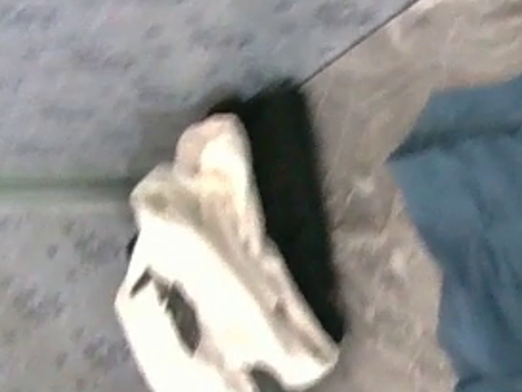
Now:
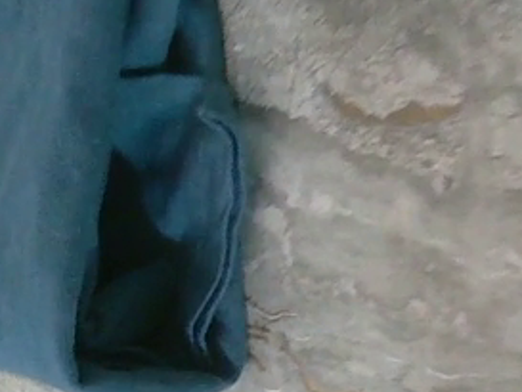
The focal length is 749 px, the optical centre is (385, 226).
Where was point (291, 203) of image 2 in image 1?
out of view
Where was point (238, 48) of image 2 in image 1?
out of view
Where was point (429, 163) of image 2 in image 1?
out of view
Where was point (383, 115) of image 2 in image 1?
out of view
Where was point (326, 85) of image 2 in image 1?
out of view
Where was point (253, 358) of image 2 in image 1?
out of view
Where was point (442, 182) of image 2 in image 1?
out of view
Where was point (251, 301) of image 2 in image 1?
out of view
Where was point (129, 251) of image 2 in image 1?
out of view
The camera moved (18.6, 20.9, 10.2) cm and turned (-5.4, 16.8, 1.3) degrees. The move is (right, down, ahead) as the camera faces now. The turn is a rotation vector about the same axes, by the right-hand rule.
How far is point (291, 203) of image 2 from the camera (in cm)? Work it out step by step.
Same point in image 1: out of view, so can't triangulate
Estimated depth ~ 19.5 cm
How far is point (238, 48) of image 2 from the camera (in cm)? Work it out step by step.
Same point in image 1: out of view, so can't triangulate
Estimated depth ~ 20.0 cm
